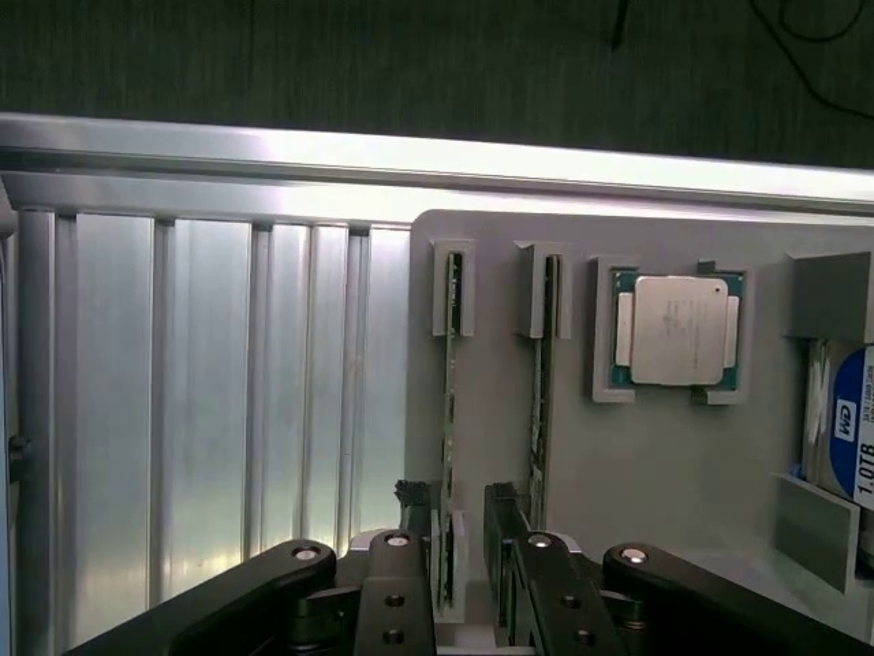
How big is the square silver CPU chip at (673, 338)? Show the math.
True size ≈ 4.2 cm
Edge pixels: (673, 276), (673, 384)
Size in pixels = 384 - 276 = 108 px
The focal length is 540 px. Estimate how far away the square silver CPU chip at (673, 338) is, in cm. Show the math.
Depth = focal length * true size / size in pixels = 540 * 4.2 / 108 = 21.0 cm
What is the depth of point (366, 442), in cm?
23.1
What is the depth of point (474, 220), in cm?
21.8
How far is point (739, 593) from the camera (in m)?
0.088
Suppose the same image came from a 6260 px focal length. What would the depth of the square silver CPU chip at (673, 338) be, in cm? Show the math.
Depth = focal length * true size / size in pixels = 6260 * 4.2 / 108 = 243.4 cm
